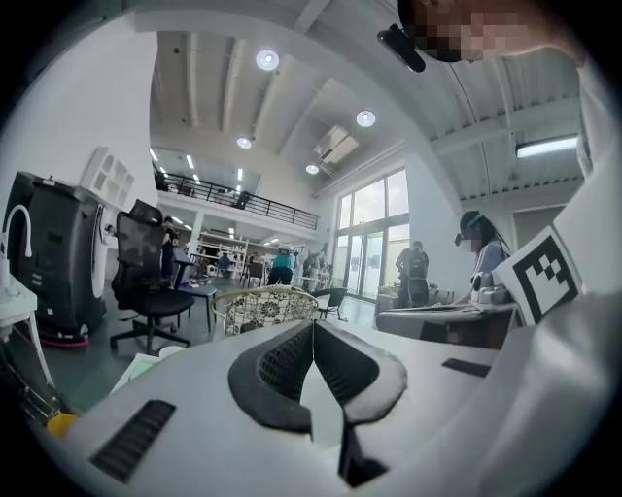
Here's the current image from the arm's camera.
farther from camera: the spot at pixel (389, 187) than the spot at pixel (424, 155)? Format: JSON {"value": true}
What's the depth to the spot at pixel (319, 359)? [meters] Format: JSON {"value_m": 0.09}
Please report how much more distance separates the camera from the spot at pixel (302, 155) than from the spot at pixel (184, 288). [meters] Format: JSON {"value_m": 4.14}
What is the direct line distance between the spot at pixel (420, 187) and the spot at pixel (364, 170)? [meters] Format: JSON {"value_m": 2.29}
